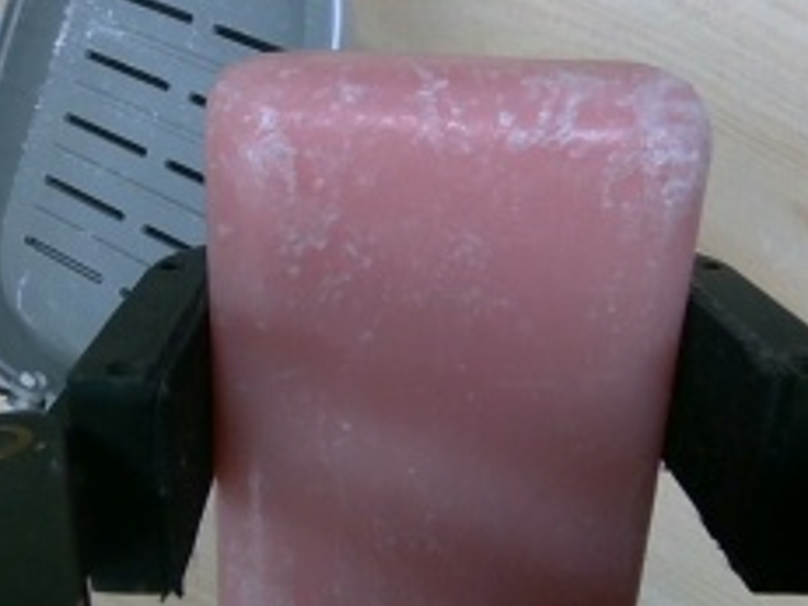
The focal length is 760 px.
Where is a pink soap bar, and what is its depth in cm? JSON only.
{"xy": [456, 197], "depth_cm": 6.6}
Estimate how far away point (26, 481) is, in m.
0.061
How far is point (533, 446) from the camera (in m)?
0.071
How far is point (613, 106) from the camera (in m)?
0.065
